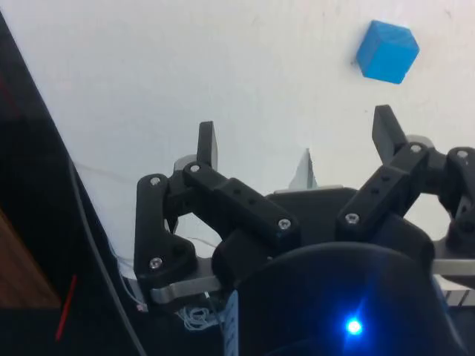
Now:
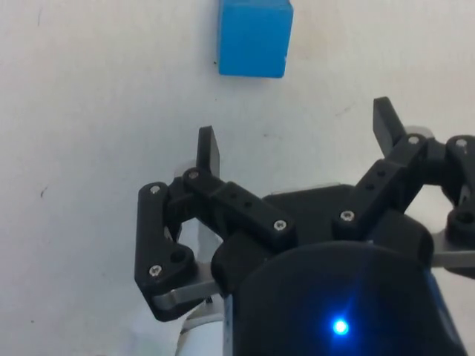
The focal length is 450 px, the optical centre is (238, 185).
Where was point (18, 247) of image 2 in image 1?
[176, 156]
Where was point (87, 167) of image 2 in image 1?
[244, 113]
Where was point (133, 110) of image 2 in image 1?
[288, 82]
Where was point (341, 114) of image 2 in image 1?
[418, 106]
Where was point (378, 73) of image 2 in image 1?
[450, 85]
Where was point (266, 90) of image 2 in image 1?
[377, 84]
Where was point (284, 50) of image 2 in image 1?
[406, 70]
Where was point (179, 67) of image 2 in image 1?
[328, 62]
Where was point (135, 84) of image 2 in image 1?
[296, 67]
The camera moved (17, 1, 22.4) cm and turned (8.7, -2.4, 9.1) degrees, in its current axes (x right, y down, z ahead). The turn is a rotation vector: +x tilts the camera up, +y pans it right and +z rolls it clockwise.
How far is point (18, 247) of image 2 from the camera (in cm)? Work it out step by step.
Match in image 1: (176, 156)
Lens distortion: small
Corrected for the turn = (176, 156) rotated by (-8.7, 2.4, -9.1) degrees = (197, 233)
Shift in x = 197 - 18 = 179 px
Pixels from centre = 197 - 238 = -41 px
Depth = (focal length · move right - pixels from centre · move ahead) / shift = (450 · 17 - (-41) · 22.4) / 179 = (7650 - (-918.4)) / 179 = 8568.4 / 179 = 47.9 cm
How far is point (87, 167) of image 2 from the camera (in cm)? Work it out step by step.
Match in image 1: (244, 113)
Lens distortion: small
Corrected for the turn = (244, 113) rotated by (-8.7, 2.4, -9.1) degrees = (257, 180)
Shift in x = 257 - 87 = 170 px
Pixels from centre = 257 - 238 = 19 px
Depth = (focal length · move right - pixels from centre · move ahead) / shift = (450 · 17 - 19 · 22.4) / 170 = (7650 - 425.6) / 170 = 7224.4 / 170 = 42.5 cm
